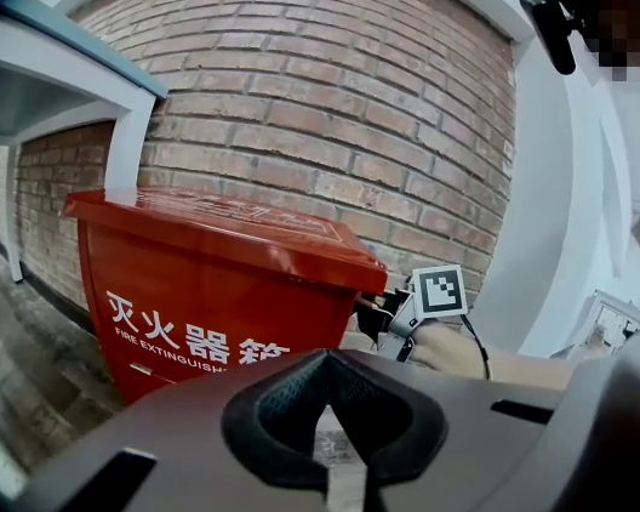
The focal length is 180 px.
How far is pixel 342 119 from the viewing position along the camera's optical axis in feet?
1.050

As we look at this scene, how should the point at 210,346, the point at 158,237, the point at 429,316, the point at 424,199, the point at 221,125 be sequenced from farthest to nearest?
the point at 424,199 > the point at 221,125 > the point at 429,316 > the point at 210,346 > the point at 158,237

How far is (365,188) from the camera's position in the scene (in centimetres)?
35.8

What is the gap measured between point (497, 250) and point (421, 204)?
0.318 m

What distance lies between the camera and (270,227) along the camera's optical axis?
157 millimetres

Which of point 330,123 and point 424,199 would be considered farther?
point 424,199

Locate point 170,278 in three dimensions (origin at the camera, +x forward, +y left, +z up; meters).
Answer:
(0.134, 0.130, -0.019)

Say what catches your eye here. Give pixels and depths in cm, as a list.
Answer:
- brick wall [329,112]: 31.5 cm

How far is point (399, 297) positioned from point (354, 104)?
0.379m

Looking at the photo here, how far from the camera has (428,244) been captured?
0.399 meters

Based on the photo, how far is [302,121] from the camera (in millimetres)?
316

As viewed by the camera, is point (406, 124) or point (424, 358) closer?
point (424, 358)

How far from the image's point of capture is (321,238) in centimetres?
16.1

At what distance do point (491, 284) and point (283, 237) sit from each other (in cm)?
61.7

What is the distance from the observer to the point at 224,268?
0.440 feet

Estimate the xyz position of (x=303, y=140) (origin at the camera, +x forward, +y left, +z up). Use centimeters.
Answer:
(32.5, 3.3, 22.7)

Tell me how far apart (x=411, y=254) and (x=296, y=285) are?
0.351m

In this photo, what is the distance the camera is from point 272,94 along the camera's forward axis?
296mm
